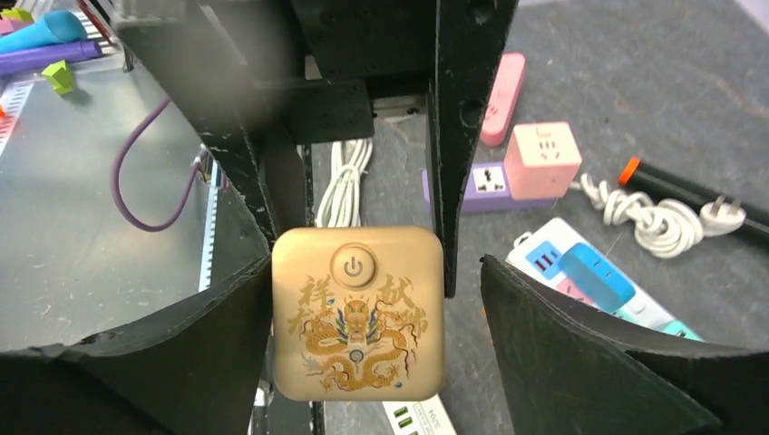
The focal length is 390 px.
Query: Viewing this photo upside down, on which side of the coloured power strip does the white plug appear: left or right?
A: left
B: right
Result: A
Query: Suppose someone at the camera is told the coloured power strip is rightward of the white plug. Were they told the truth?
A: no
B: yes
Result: A
